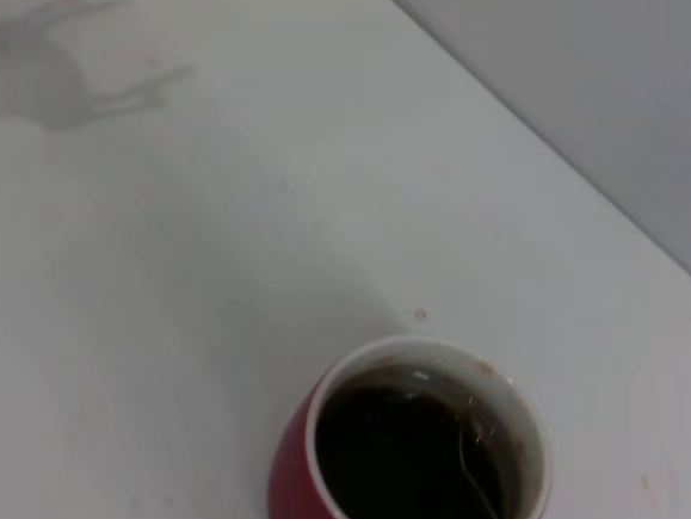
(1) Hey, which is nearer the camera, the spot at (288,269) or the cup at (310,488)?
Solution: I'd say the cup at (310,488).
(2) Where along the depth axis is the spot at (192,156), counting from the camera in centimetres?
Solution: Depth: 38.5 cm.
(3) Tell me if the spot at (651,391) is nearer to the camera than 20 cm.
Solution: No.
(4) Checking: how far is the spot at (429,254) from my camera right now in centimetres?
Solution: It's 37.7 cm away.
